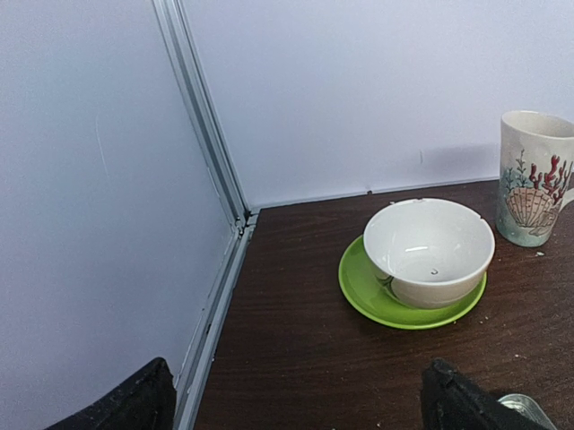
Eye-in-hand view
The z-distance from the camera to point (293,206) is 0.47 m.
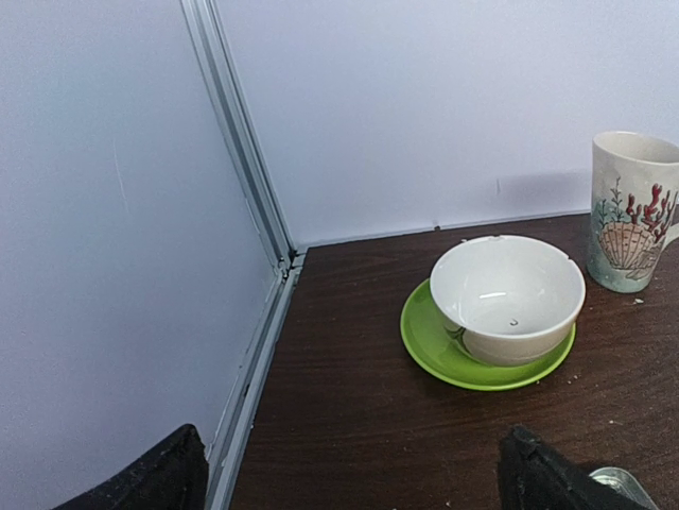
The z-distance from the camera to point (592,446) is 0.18 m.
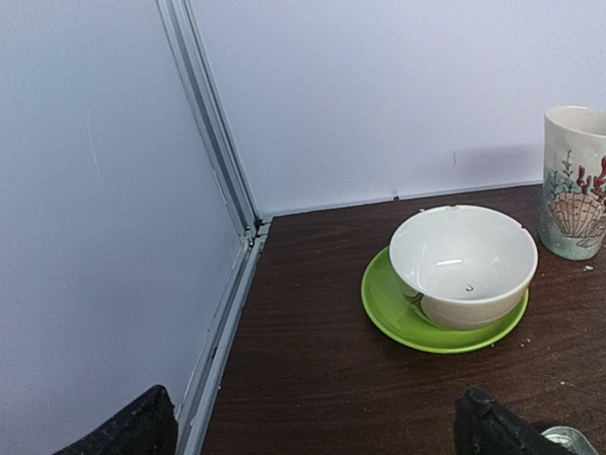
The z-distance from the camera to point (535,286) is 0.27 m.
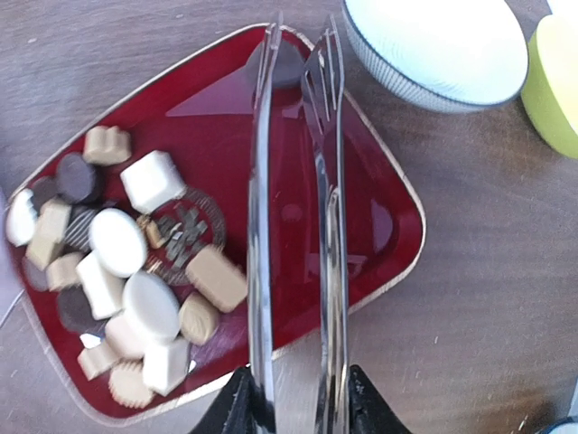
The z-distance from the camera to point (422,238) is 0.15 m.
